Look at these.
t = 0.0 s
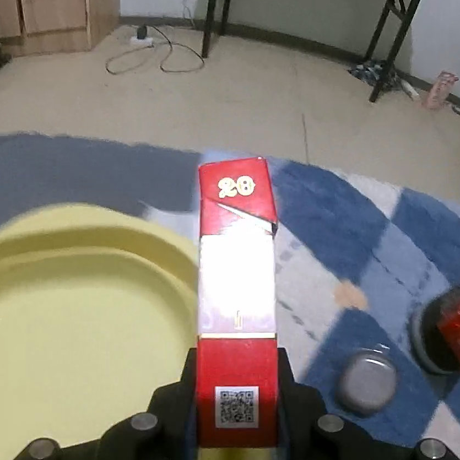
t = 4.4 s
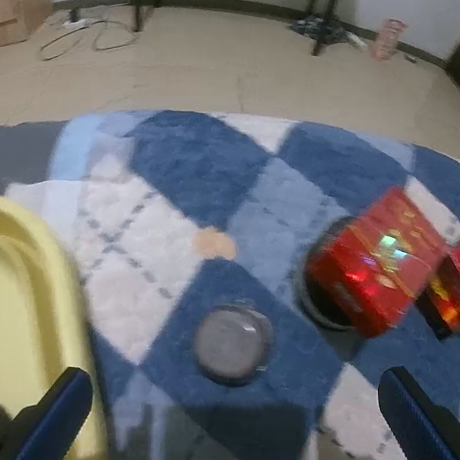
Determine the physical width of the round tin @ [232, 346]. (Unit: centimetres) The round tin @ [232, 346] is approximately 4.3 centimetres in width.
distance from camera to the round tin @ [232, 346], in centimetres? From the look of it, the round tin @ [232, 346] is 18.4 centimetres from the camera.
